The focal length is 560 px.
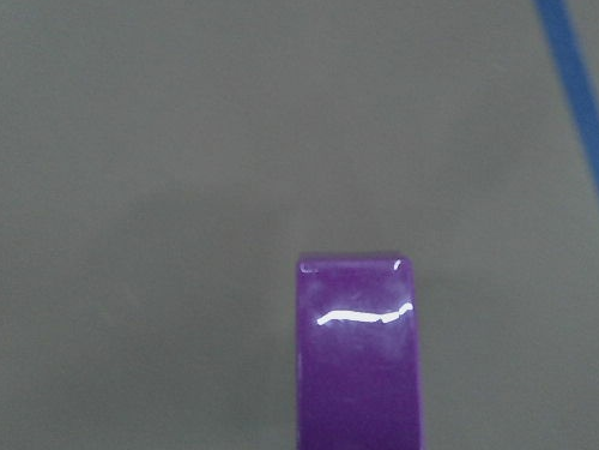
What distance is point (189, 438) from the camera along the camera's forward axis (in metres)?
0.216

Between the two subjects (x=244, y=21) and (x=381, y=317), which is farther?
(x=244, y=21)

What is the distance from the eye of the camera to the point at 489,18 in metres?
0.187

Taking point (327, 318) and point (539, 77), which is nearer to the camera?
point (327, 318)

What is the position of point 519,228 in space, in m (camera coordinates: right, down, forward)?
(0.080, 0.001, 0.200)

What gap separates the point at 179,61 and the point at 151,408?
0.127 m

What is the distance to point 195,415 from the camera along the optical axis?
21.5 cm

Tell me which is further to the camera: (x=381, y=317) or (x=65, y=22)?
(x=65, y=22)

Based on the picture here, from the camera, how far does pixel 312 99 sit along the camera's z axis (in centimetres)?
19.3

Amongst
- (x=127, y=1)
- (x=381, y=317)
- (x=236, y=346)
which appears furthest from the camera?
(x=236, y=346)

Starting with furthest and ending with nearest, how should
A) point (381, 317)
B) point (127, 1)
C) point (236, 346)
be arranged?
point (236, 346) > point (127, 1) > point (381, 317)

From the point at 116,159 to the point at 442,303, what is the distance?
5.05 inches

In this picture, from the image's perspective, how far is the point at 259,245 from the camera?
0.202 metres

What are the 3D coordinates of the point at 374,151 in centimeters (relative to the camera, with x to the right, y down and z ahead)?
(2.6, -2.6, 19.5)

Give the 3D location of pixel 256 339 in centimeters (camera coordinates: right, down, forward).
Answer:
(-1.6, 4.2, 20.9)

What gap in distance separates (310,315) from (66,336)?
122 mm

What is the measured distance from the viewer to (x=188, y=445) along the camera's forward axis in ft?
0.711

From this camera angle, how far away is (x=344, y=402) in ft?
0.408

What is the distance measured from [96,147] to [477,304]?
14.8cm

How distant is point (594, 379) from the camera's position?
0.209m

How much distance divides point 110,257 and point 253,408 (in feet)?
0.254

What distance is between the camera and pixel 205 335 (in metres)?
0.209

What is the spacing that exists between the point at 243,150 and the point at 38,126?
0.234 feet
